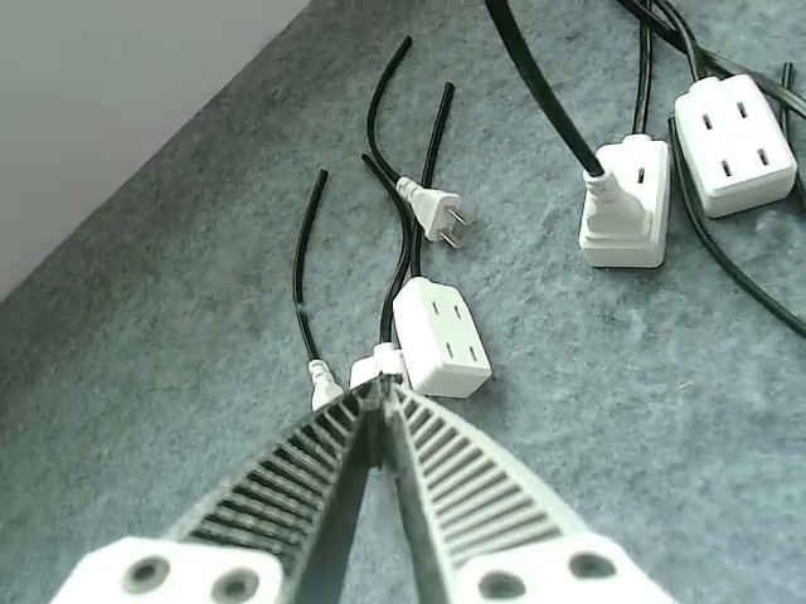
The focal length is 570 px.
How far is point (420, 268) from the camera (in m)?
0.270
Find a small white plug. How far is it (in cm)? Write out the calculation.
Location: (437, 208)
Opposite edges: (423, 231), (437, 190)
Apparent size = √((437 − 423)² + (231 − 190)²) = 43 px
True size ≈ 2.1 cm
Depth = focal length × true size ÷ apparent size = 570 × 2.1 ÷ 43 = 27.8 cm
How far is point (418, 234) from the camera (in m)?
0.281
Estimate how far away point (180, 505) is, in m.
0.299
